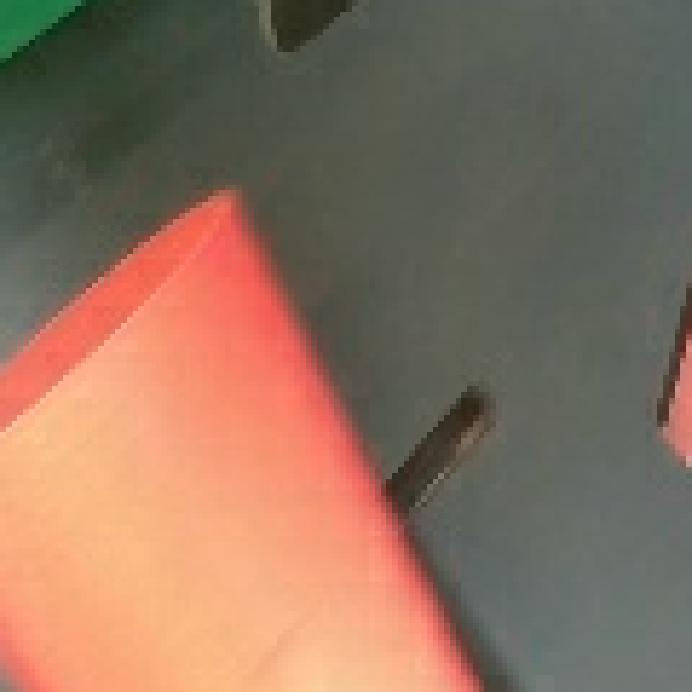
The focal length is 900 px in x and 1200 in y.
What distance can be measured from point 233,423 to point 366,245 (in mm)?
136

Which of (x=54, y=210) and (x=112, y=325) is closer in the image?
(x=112, y=325)

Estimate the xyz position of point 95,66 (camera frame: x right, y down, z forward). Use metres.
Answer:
(-0.066, -0.056, 0.249)

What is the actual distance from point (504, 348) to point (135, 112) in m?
0.112

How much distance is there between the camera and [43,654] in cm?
12.2

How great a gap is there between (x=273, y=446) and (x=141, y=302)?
0.024m

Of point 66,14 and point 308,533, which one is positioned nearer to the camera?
point 308,533

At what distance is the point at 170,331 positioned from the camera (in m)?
0.117

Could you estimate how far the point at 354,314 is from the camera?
24.7cm

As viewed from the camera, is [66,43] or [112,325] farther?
[66,43]

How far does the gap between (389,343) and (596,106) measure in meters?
0.095

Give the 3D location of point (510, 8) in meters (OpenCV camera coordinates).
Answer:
(0.053, -0.081, 0.283)

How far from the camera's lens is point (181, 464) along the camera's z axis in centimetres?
11.8

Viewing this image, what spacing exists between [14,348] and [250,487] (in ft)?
0.407

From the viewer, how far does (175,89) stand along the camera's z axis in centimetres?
25.2

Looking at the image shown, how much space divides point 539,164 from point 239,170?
0.091 metres

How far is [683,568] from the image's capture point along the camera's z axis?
249 millimetres

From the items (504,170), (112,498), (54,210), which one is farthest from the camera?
(504,170)

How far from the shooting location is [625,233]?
0.272 metres

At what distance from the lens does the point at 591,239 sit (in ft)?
0.883

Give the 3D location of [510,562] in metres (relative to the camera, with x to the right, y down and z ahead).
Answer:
(0.045, 0.044, 0.240)

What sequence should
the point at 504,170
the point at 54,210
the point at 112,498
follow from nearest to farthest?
the point at 112,498 < the point at 54,210 < the point at 504,170

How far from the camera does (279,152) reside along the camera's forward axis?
0.834ft
